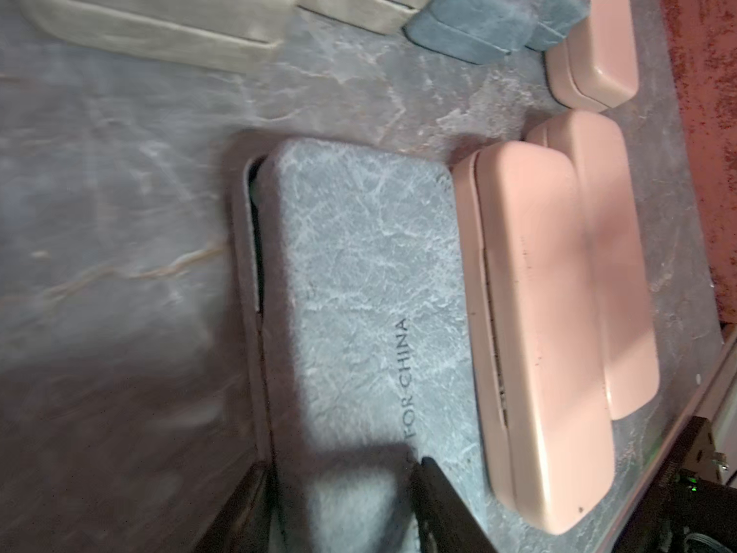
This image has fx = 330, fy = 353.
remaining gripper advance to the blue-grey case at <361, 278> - 21 millimetres.
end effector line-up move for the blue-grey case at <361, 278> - Right 5 millimetres; up 49 millimetres.
